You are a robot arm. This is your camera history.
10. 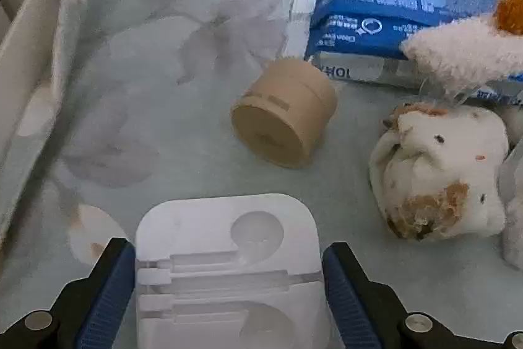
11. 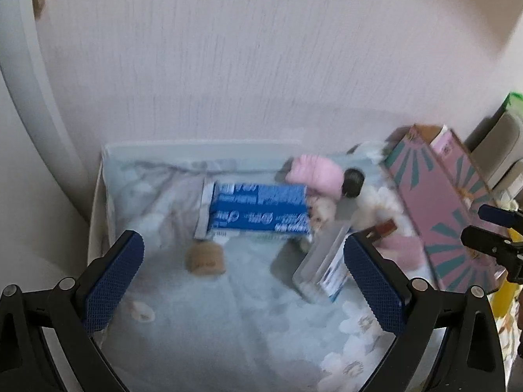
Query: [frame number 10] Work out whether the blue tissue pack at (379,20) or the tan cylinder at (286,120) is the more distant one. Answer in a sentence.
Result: The blue tissue pack is more distant.
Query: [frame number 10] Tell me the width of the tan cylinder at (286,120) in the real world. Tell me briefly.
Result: About 34 millimetres.
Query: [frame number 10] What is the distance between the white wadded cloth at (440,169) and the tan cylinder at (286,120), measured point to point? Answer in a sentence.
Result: My estimate is 57 millimetres.
